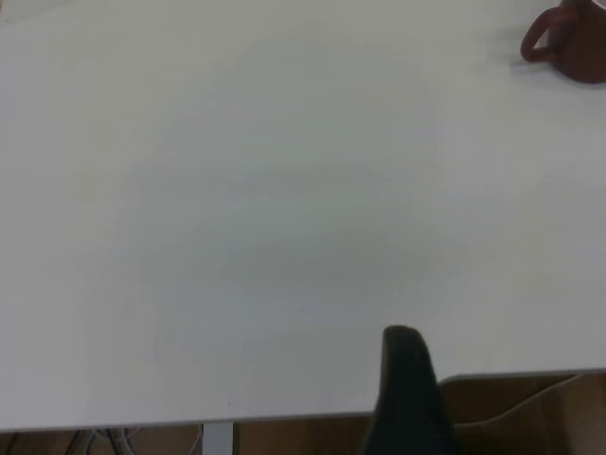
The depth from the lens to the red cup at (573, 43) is 54 cm.
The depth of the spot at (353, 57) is 60 cm.
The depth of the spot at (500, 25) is 61 cm.
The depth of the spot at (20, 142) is 58 cm.
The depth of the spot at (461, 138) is 56 cm.
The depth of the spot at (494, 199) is 53 cm.
